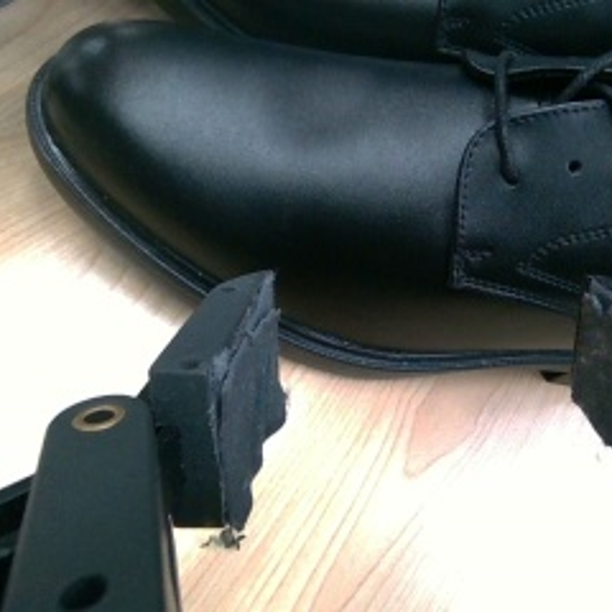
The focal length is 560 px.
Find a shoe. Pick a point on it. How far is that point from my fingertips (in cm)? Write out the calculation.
Where the fingertips would meet: at (421, 315), depth ~ 11.2 cm
Shoe: at (434, 195), depth ~ 15.7 cm
Forward = object depth - fingertip depth = 15.7 - 11.2 = 4.5 cm
Right of the fingertips ~ 0.8 cm
Down from the fingertips ~ -3.3 cm
Distance = sqrt(forward**2 + right**2 + down**2) = sqrt(4.5**2 + 0.8**2 + (-3.3)**2) = 5.6 cm
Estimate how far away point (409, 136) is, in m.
0.158
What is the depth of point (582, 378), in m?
0.102
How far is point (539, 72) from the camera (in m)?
0.158
